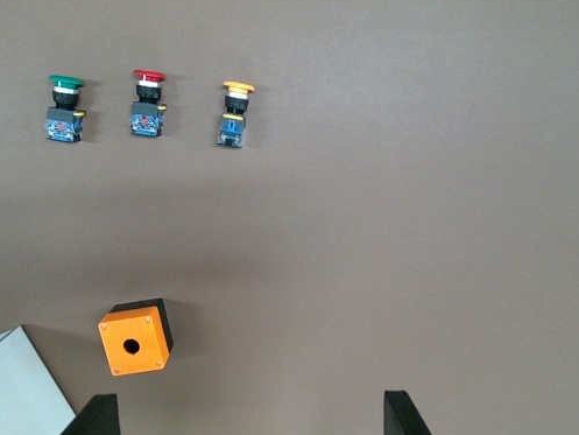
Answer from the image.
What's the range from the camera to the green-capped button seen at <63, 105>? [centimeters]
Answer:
55.7 cm.
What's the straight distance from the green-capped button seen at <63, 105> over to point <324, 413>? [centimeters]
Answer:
56.8 cm.
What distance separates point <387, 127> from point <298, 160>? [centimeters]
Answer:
12.3 cm.
